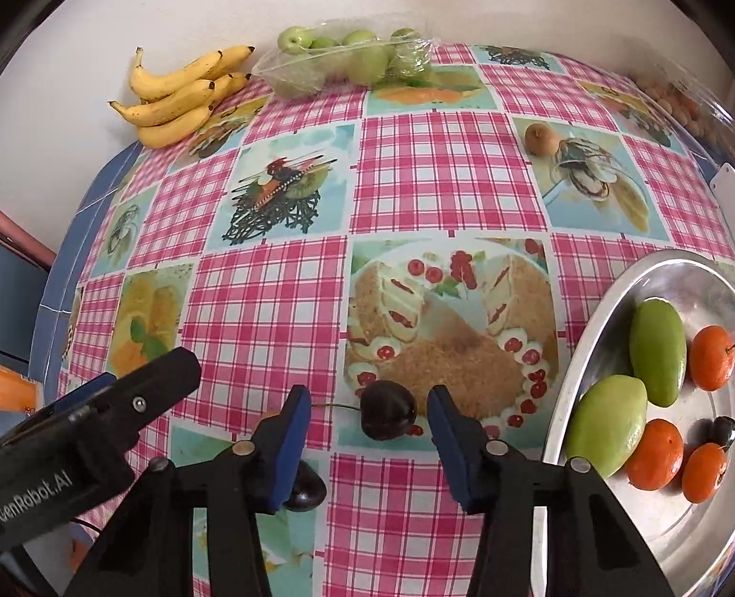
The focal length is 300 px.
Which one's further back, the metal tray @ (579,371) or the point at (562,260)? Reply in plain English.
Comparing the metal tray @ (579,371) with the point at (562,260), the object at greater depth is the point at (562,260).
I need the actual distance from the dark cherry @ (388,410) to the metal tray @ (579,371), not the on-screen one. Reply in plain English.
The 3D distance between the dark cherry @ (388,410) and the metal tray @ (579,371) comes to 0.08 m.
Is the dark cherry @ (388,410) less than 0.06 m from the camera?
no
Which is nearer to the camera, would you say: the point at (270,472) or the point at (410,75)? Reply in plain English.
Of the two, the point at (270,472) and the point at (410,75), the one nearest the camera is the point at (270,472).
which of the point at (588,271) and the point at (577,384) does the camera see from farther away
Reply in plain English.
Between the point at (577,384) and the point at (588,271), the one that lies farther from the camera is the point at (588,271).
